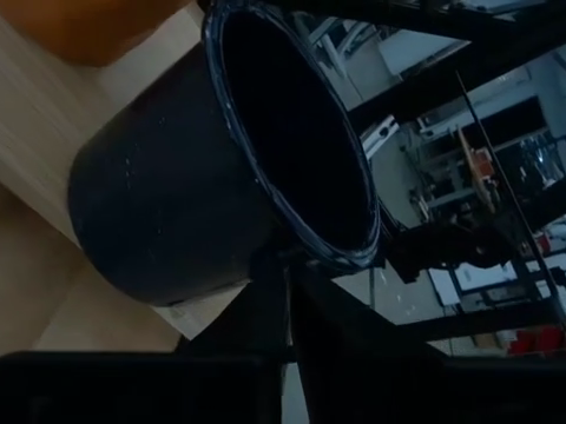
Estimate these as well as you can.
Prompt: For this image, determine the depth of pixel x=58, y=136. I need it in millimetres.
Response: 153 millimetres.

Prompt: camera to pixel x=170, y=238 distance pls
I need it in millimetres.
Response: 127 millimetres.

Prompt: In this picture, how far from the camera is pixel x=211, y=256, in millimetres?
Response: 125 millimetres.

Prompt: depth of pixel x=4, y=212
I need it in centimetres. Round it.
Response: 16 centimetres.

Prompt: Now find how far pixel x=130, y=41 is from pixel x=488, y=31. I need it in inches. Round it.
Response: 13 inches.

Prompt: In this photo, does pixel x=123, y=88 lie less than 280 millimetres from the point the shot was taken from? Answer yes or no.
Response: Yes.

